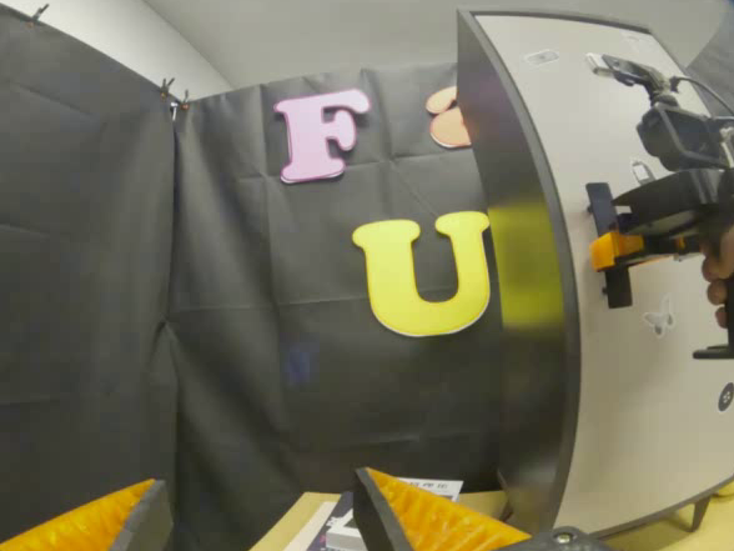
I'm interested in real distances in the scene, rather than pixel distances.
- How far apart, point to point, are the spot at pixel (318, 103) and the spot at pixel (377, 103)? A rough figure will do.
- 18 centimetres.
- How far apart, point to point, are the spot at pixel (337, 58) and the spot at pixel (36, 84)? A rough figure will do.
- 229 centimetres.
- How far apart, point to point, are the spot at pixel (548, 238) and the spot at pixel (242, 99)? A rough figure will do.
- 112 centimetres.
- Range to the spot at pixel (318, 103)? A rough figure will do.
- 114 centimetres.
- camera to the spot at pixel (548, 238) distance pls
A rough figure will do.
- 45 centimetres.
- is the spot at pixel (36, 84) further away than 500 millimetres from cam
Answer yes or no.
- Yes.
